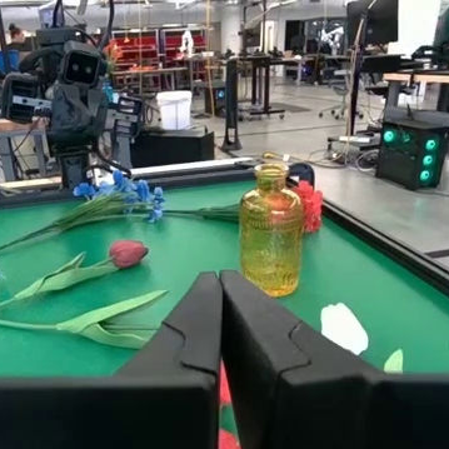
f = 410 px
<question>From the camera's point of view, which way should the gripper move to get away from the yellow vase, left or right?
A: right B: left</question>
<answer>B</answer>
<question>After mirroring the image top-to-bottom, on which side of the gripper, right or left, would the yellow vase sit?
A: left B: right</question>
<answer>B</answer>
